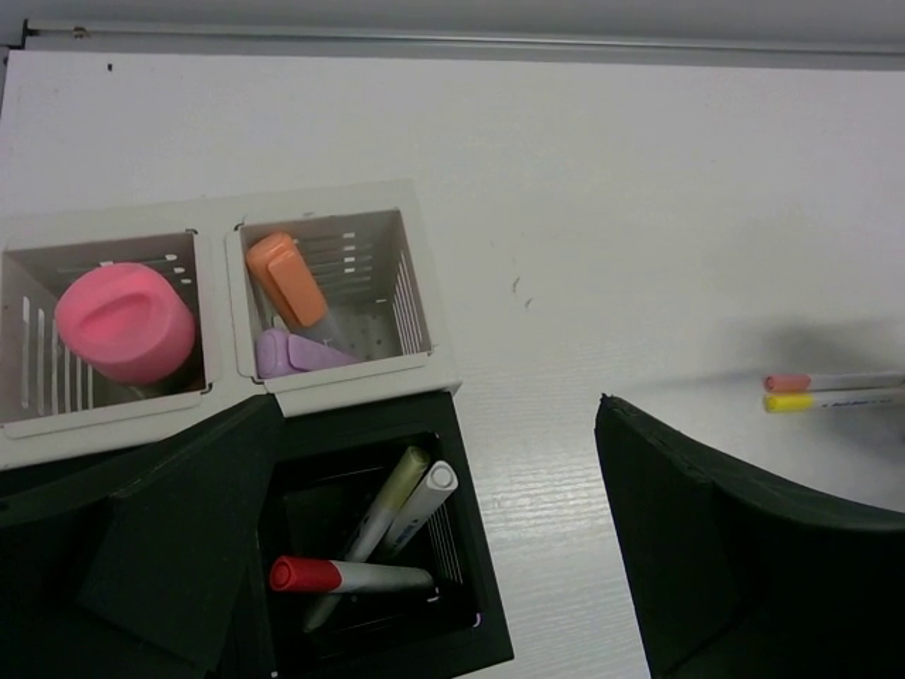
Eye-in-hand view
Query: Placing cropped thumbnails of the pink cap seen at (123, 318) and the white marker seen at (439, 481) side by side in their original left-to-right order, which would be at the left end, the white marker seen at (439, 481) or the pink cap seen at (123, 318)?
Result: the pink cap
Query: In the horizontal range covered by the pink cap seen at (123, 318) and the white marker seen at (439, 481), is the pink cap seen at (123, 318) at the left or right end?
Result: left
